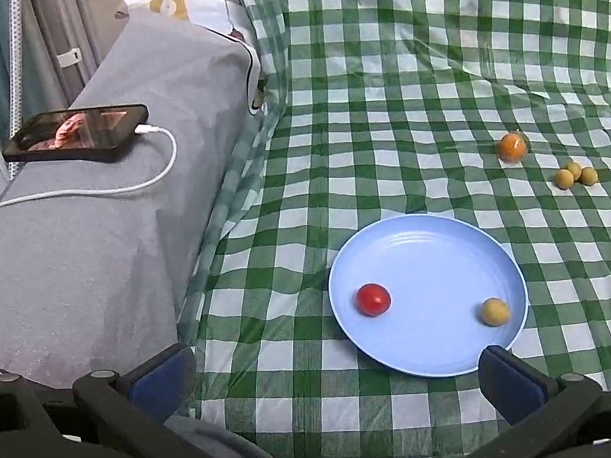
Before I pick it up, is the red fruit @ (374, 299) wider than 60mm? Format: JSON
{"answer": false}
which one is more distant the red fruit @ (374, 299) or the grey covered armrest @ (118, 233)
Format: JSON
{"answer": "red fruit"}
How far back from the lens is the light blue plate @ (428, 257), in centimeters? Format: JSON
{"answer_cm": 45.4}
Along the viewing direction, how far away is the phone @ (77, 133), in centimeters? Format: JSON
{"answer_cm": 34.8}
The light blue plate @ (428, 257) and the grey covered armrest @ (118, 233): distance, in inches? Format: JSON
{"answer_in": 12.0}
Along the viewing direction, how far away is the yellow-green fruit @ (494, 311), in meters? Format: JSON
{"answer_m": 0.386}
